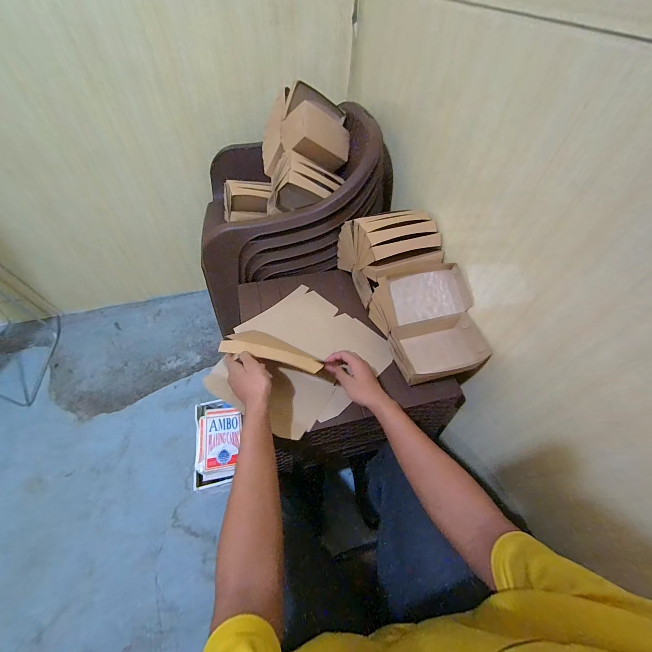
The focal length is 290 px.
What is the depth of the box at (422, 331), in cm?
62.9
